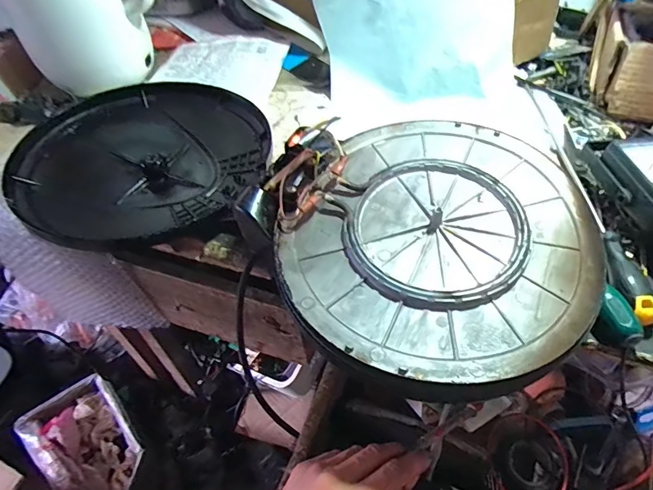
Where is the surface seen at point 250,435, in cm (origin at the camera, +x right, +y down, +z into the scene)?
(-16.5, 41.9, 95.5)

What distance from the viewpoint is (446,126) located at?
442mm

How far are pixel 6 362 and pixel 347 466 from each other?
962mm

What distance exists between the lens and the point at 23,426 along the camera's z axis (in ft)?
3.056

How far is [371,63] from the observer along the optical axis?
588mm

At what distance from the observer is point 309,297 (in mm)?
336

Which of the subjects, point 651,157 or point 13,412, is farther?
point 13,412

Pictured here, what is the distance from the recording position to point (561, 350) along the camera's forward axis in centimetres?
29.4

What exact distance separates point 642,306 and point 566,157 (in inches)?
8.57

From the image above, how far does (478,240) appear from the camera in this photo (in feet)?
1.161

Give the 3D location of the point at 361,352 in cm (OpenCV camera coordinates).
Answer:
(2.6, 7.6, 30.2)

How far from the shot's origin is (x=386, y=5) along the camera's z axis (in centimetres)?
55.0

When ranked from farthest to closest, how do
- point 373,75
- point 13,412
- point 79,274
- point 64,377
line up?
point 64,377, point 13,412, point 373,75, point 79,274

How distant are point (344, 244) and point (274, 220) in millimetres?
68

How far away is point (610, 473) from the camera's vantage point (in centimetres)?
44.0

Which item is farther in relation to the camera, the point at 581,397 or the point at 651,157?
the point at 581,397

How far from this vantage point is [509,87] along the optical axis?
0.569 meters

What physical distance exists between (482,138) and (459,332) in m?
0.218

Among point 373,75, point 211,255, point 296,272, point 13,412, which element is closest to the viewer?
point 296,272

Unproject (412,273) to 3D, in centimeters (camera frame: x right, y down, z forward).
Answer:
(7.0, 2.3, 33.9)

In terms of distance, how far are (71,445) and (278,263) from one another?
0.871 metres

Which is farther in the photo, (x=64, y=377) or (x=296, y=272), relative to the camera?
(x=64, y=377)

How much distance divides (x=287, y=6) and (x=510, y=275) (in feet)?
2.118
